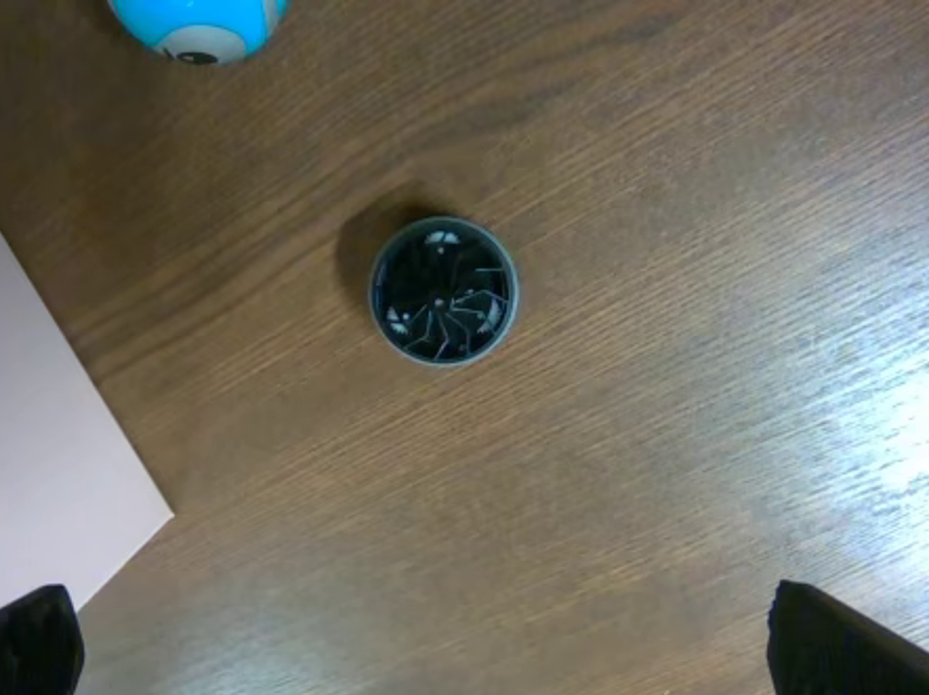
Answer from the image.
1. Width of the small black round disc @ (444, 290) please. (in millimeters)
I'd estimate 51 millimeters.
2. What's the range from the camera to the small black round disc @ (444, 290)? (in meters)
The depth is 0.238 meters.
